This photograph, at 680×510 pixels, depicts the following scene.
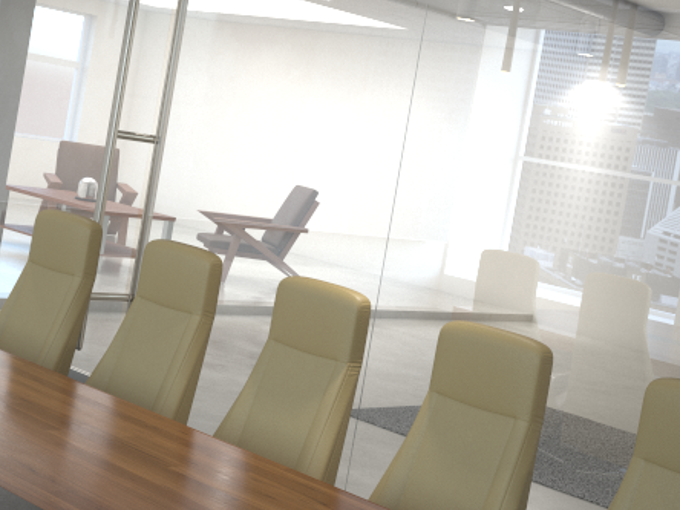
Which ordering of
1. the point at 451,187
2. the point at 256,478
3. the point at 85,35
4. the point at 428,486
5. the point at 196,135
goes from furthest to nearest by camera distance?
the point at 85,35 > the point at 196,135 > the point at 451,187 > the point at 428,486 > the point at 256,478

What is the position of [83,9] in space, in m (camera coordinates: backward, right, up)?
(-9.01, -1.72, 1.64)

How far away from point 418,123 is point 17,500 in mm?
3944

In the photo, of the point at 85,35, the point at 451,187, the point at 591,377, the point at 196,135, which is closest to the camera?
the point at 591,377

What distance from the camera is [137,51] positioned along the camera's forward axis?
860 centimetres

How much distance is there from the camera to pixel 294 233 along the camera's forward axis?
24.9 ft

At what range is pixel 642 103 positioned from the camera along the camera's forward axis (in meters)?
6.14

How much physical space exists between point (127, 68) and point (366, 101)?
6.17 ft

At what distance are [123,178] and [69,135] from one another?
26.3 inches

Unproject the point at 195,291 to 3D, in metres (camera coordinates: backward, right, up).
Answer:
(-5.46, -0.58, -0.15)

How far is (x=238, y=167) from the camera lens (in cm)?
792

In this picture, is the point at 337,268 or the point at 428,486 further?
the point at 337,268

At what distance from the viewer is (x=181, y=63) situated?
831 cm

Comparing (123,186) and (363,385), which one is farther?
(123,186)

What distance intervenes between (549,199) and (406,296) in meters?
0.98

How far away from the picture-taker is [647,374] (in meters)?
6.07

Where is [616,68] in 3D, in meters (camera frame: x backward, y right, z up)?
(-6.24, 1.28, 0.86)

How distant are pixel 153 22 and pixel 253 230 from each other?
1.65 meters

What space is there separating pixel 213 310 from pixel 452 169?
1867 mm

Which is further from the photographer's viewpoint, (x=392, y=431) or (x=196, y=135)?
(x=196, y=135)

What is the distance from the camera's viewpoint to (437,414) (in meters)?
4.59

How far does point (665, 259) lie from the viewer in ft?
19.8

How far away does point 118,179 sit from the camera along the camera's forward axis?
8661 millimetres
